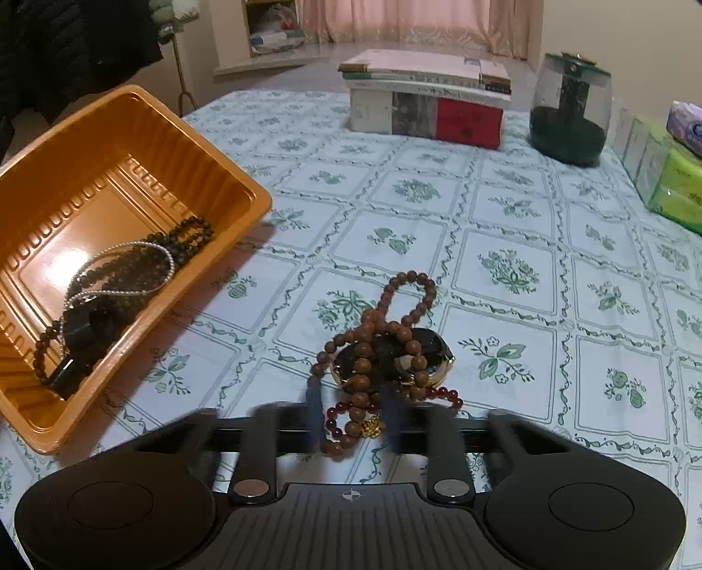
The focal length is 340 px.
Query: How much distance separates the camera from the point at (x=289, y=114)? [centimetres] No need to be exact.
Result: ~56 centimetres
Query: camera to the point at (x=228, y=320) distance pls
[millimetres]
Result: ~233 millimetres
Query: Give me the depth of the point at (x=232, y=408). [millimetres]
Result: ~185 millimetres
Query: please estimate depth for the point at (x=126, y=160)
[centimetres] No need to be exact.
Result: ~28 centimetres
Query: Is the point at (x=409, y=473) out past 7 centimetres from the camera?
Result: yes
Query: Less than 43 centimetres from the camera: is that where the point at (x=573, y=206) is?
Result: yes
